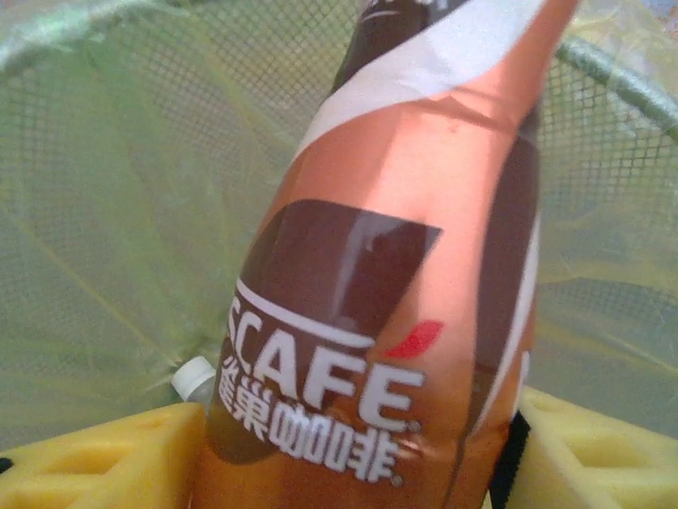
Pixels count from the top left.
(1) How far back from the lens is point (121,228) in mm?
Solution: 173 millimetres
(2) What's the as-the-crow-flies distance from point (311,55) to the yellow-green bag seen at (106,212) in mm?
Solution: 98 millimetres
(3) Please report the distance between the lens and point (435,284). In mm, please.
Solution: 63 millimetres
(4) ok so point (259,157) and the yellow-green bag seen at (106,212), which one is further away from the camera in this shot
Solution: point (259,157)
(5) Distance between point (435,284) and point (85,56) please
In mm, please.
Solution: 118 millimetres
